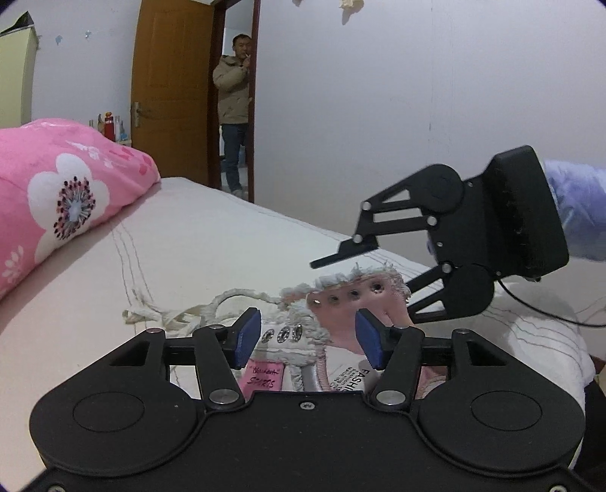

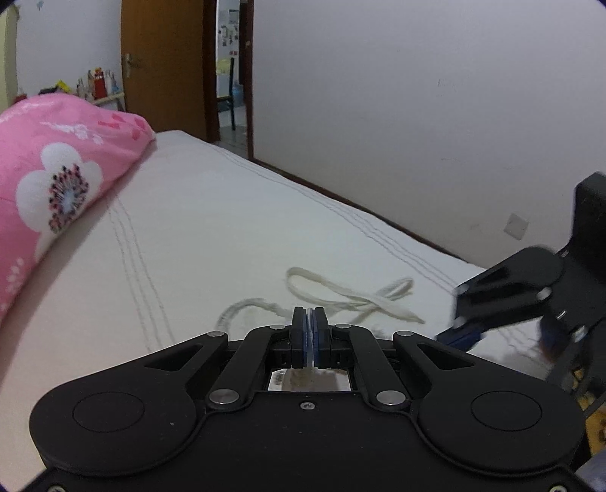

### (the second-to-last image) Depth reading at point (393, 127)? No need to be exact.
Roughly 1.2 meters

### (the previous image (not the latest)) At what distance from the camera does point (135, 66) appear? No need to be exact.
Roughly 1.5 meters

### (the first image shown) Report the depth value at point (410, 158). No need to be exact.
Roughly 1.2 meters

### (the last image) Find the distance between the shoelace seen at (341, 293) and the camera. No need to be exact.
Roughly 0.4 meters

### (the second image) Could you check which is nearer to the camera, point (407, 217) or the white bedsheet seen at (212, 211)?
The white bedsheet seen at (212, 211)

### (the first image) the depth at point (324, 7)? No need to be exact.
Roughly 1.2 meters

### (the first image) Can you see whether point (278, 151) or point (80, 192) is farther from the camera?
Point (278, 151)

